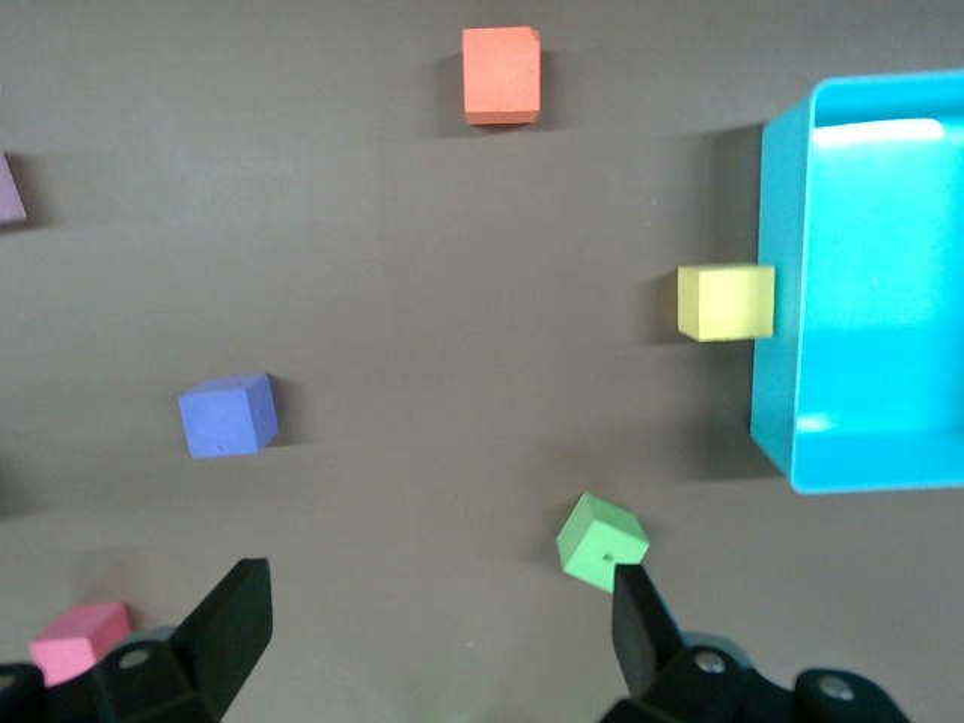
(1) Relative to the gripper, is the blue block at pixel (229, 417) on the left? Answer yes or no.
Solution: yes
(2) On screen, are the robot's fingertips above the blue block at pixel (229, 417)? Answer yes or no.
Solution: no
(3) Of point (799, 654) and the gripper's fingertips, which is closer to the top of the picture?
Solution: the gripper's fingertips
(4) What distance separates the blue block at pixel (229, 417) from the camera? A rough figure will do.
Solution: 52 cm
